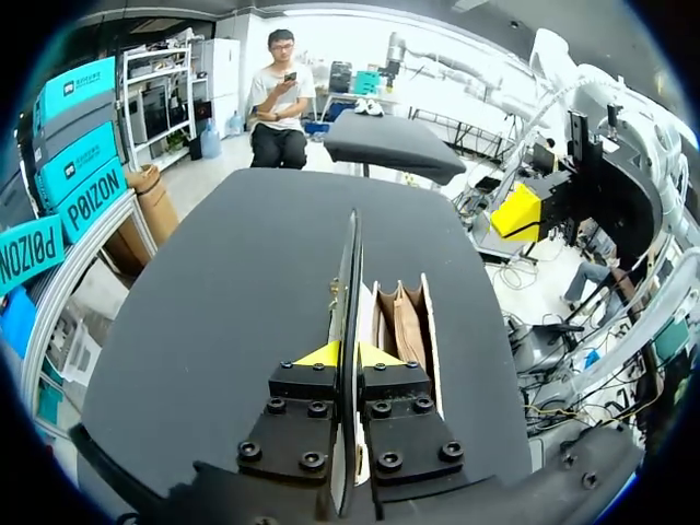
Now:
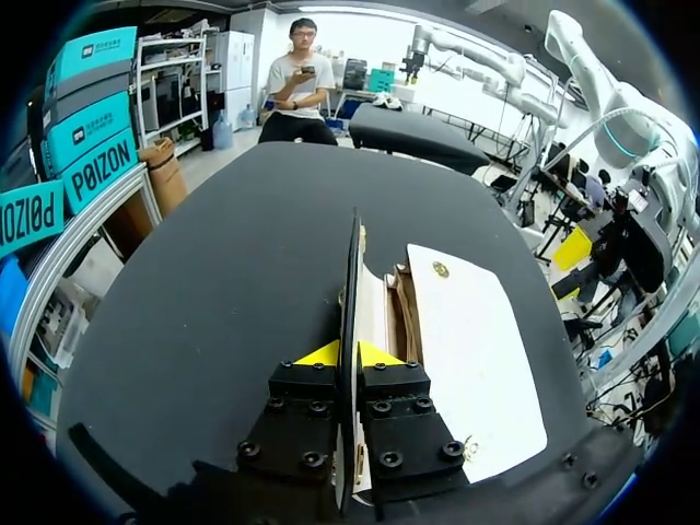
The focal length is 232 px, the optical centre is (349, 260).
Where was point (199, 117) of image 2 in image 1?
[187, 127]
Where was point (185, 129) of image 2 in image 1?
[173, 139]
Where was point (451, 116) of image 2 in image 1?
[437, 115]
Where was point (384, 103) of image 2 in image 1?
[365, 110]
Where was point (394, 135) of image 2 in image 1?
[370, 148]
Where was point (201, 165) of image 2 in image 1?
[191, 174]
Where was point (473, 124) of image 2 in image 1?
[459, 122]
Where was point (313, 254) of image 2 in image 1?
[273, 292]
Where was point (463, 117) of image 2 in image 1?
[449, 117]
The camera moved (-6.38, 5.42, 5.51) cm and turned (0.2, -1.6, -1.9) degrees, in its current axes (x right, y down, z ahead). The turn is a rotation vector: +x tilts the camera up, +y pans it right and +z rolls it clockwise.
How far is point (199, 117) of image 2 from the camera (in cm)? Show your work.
Same point in image 1: (187, 127)
Lens distortion: too large to triangulate
Depth by eye ≈ 249.1 cm
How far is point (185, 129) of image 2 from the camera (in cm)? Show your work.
Same point in image 1: (173, 139)
Lens distortion: too large to triangulate
Depth by eye ≈ 247.4 cm
